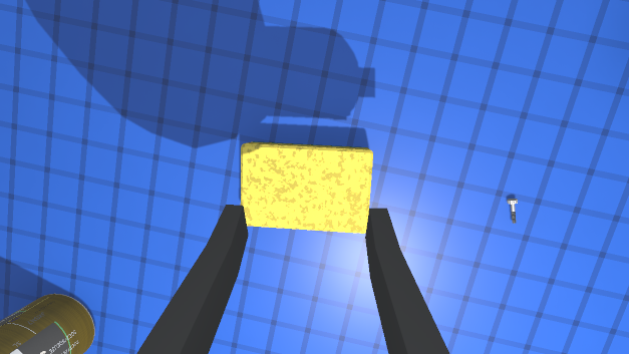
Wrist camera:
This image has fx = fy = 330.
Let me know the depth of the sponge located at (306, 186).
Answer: 246 millimetres.
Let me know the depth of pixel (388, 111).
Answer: 260 millimetres.
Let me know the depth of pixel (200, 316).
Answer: 116 millimetres.
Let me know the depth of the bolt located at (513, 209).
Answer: 261 millimetres.
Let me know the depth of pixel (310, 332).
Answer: 296 millimetres.
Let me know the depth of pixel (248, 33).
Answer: 258 millimetres.
